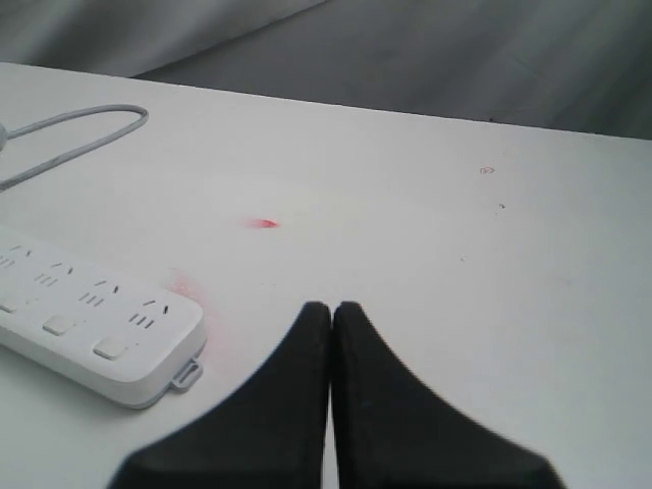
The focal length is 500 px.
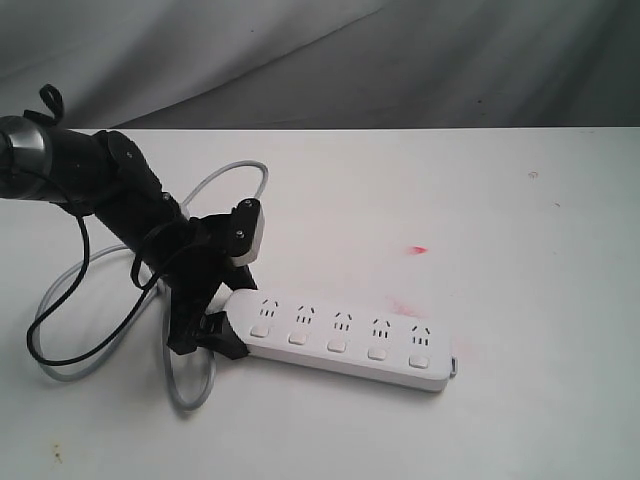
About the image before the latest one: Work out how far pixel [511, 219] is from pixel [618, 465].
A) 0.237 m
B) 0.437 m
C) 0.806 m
A
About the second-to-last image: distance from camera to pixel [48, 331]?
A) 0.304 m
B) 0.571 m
A
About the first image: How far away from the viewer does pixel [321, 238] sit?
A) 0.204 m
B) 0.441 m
B
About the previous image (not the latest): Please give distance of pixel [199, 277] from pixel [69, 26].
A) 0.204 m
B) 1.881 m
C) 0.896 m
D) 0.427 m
C
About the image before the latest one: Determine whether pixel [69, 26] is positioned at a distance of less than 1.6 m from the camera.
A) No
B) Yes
B
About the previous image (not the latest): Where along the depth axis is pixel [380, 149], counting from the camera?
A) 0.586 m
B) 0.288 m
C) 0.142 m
A
